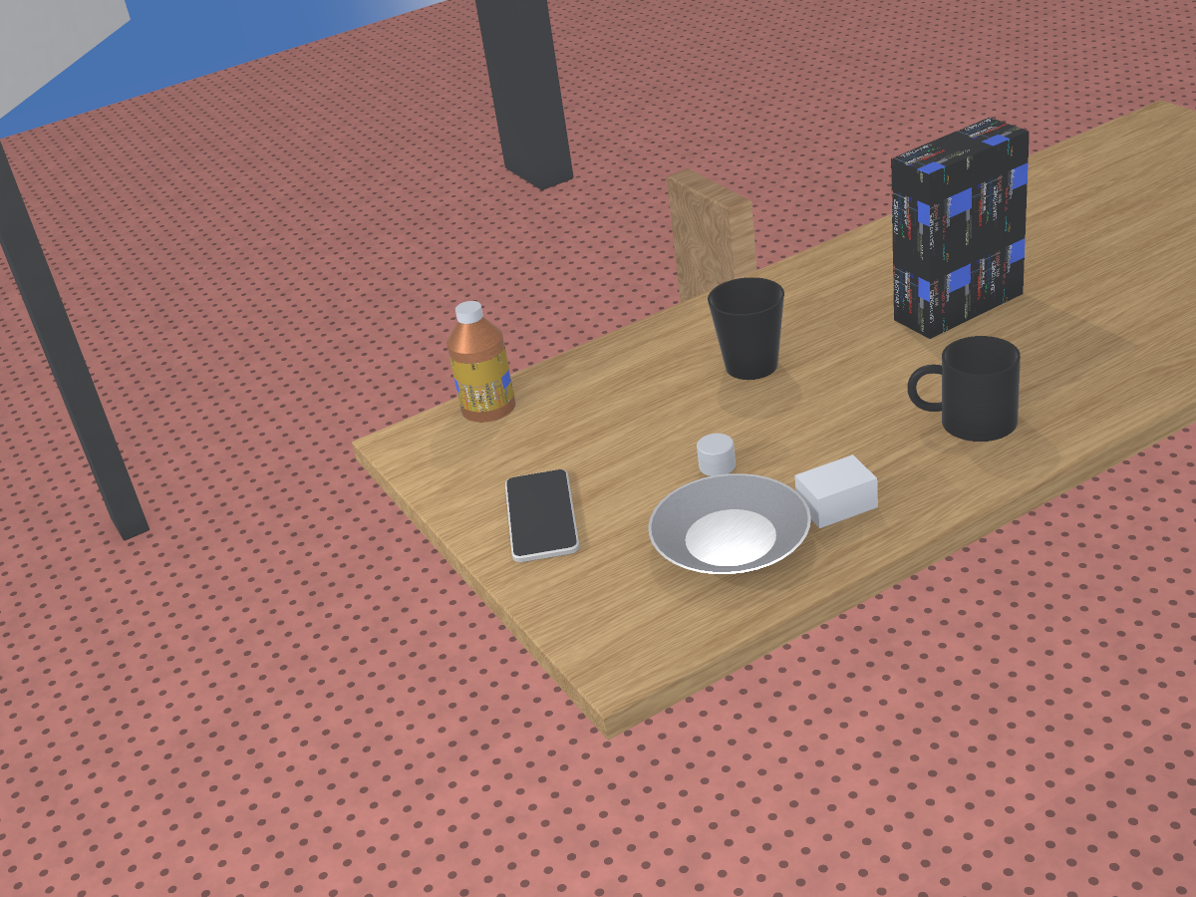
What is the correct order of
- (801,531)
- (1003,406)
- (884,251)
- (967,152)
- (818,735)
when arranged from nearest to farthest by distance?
(801,531)
(1003,406)
(967,152)
(884,251)
(818,735)

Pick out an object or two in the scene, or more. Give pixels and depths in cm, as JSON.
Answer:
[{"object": "bottle", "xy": [479, 366], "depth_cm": 169.2}, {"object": "box", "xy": [959, 225], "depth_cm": 169.8}]

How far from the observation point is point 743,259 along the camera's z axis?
120.67 inches

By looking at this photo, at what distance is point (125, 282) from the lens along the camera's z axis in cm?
434.4

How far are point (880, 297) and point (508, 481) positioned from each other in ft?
1.845

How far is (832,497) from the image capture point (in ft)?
4.843

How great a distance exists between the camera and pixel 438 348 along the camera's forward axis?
3.780 meters

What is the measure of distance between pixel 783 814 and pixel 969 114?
2.839 m

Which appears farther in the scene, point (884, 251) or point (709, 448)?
point (884, 251)

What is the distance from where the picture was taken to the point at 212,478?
11.208 feet

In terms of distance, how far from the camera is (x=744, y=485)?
5.043 feet

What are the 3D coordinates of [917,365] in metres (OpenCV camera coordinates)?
(0.373, -0.097, 1.715)

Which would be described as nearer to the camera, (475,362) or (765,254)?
(475,362)

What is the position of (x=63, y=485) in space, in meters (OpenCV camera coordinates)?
(-1.267, 0.089, 3.475)

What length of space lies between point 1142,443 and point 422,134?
3.784 meters

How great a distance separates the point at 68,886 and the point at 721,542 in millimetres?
1540

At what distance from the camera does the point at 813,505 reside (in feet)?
4.874

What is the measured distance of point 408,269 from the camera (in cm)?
417.2
